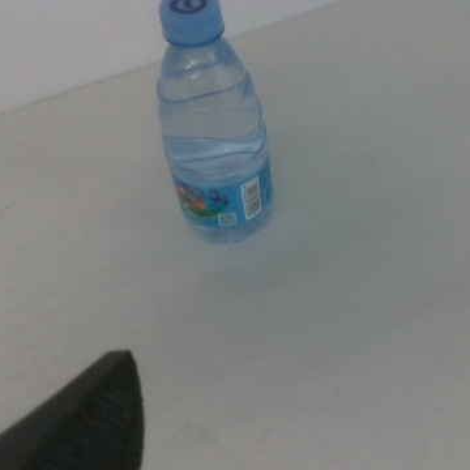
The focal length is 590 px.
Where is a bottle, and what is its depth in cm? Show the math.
Location: (218, 131)
Endpoints: (161, 125), (262, 112)
Size in pixels = sqrt((262 - 161)^2 + (125 - 112)^2) = 102 px
Physical size: about 5.9 cm
Distance from the camera = focal length * physical size / size in pixels = 590 * 5.9 / 102 = 34.1 cm
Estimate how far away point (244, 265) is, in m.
0.414
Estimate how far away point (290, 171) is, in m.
0.480
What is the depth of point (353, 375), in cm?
35.1
